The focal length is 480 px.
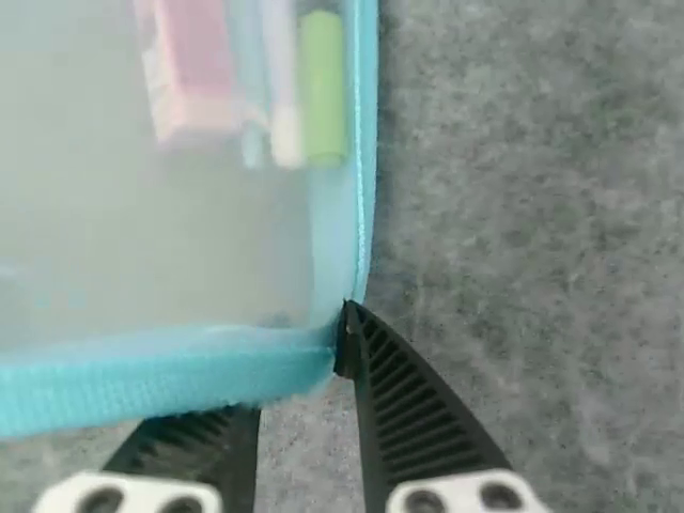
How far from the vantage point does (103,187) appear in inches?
5.35

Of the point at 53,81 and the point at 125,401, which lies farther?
the point at 53,81

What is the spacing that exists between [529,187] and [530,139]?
0.015m

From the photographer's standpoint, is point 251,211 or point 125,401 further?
point 251,211

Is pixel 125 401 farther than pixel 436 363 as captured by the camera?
No

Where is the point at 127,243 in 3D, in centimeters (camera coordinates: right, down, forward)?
(-6.3, -0.4, 13.6)

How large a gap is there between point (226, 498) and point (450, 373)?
0.269 ft

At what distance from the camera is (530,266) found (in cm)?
14.5

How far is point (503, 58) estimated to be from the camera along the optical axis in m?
0.147

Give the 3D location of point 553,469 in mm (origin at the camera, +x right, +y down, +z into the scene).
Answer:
(60, 63, 144)

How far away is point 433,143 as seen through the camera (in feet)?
0.474

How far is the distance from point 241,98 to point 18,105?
60mm

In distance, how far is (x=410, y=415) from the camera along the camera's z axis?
0.094 meters

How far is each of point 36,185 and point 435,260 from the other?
113mm

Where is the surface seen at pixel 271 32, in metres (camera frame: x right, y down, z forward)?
(-0.023, -0.065, 0.140)

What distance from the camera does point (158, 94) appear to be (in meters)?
0.139

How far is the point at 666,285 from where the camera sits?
0.487 feet

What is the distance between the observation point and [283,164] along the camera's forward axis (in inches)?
5.65

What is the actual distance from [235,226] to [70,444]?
76mm

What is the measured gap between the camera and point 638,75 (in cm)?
15.1

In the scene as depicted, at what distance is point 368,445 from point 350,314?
4.0 centimetres
